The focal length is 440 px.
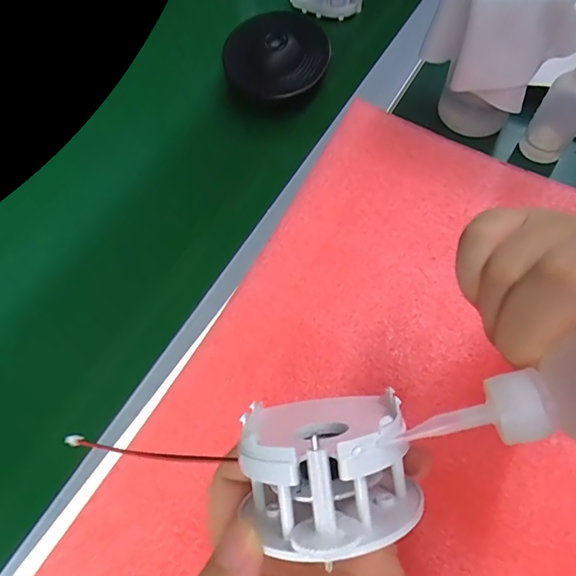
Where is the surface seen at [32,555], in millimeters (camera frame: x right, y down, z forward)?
(-128, 134, 230)

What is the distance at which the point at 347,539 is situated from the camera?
4.89 inches

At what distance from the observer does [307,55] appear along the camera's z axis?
1.256 ft

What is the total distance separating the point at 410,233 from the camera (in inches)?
12.37

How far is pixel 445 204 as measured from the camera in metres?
0.325

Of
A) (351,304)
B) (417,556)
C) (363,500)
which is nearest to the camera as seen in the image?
(363,500)

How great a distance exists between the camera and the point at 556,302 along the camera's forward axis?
0.379 ft

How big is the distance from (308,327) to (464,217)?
0.475 feet

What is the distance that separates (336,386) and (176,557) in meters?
0.120

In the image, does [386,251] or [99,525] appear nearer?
[99,525]

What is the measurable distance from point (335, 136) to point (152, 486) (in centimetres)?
27.6

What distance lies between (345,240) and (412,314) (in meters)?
0.070

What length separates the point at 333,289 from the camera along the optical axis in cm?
29.8

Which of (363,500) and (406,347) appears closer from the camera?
(363,500)

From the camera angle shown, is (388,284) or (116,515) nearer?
(116,515)

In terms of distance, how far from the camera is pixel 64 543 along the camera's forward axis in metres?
0.230

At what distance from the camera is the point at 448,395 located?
10.19 inches

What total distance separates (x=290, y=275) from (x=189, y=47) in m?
0.877

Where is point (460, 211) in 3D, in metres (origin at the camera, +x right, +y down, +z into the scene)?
(0.129, -0.057, 0.320)

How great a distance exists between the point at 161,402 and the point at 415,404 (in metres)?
0.150

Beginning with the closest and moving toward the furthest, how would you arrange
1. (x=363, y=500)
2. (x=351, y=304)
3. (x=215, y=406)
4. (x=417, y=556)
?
(x=363, y=500)
(x=417, y=556)
(x=215, y=406)
(x=351, y=304)

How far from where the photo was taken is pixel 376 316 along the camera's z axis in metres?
0.287

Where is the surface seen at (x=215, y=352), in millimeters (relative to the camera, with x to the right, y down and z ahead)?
(-45, 41, 279)
